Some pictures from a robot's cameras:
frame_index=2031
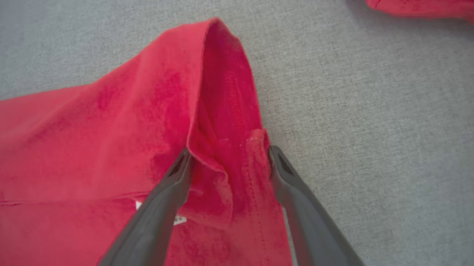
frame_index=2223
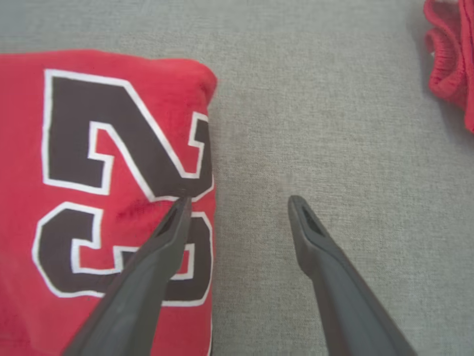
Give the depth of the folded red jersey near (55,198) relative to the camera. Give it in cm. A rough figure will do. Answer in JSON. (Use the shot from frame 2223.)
{"answer_cm": 10}
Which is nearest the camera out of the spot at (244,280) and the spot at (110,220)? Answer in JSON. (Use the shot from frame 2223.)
{"answer": "spot at (110,220)"}
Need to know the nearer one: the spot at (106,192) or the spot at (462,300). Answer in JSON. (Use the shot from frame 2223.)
{"answer": "spot at (106,192)"}
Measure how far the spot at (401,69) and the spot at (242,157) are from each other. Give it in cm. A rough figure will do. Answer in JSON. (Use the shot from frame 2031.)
{"answer_cm": 12}
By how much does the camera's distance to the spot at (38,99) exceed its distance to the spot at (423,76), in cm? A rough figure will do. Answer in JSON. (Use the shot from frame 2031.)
{"answer_cm": 3}
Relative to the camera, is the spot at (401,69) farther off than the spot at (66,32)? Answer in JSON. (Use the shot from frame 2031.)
{"answer": false}
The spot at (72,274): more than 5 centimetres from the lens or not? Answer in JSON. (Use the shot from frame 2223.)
{"answer": true}
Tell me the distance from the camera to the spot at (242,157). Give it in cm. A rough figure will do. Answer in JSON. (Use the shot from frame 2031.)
{"answer_cm": 11}
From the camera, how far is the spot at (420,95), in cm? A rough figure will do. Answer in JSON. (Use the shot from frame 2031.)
{"answer_cm": 11}
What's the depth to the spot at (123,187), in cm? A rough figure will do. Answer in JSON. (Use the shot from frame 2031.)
{"answer_cm": 11}
